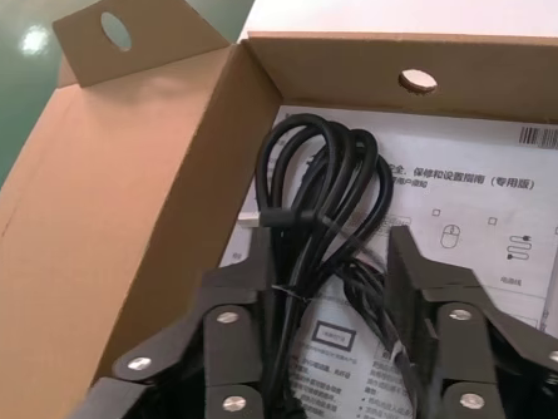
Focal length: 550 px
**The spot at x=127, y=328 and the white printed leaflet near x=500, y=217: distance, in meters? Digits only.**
0.183

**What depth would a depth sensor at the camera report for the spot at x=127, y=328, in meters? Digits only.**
0.262

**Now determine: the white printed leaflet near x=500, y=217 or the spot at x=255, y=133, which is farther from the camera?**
spot at x=255, y=133

